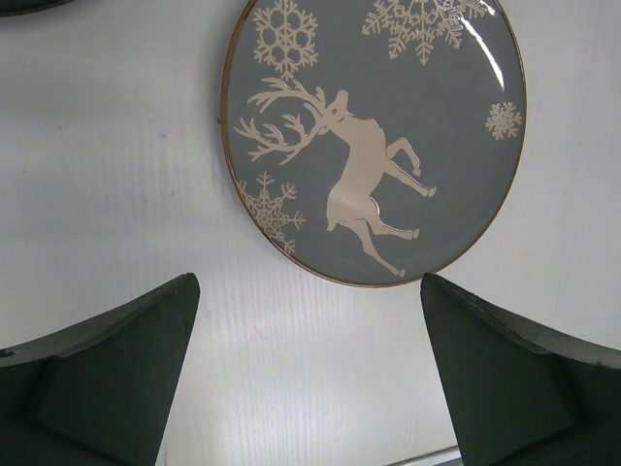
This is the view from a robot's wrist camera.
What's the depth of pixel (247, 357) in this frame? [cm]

25.8

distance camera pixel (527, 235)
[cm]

32.0

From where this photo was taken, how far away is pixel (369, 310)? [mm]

281

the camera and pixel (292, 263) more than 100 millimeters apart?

Yes

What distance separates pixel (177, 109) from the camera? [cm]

21.2

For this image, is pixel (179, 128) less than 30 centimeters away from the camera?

Yes

